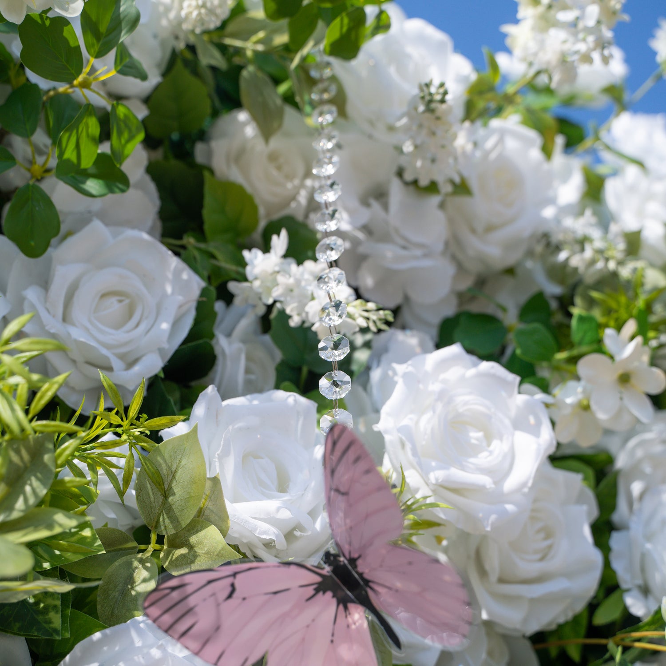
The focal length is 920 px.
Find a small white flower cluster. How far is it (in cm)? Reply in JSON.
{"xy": [430, 139], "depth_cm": 53.6}
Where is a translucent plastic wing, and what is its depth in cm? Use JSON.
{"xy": [382, 560], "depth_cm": 35.2}
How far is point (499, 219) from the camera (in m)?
0.607
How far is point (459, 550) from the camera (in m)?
0.486
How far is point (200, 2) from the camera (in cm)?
49.6
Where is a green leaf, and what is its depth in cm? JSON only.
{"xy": [176, 484], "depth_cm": 38.6}
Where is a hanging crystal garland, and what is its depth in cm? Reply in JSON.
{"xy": [328, 242], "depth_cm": 44.7}
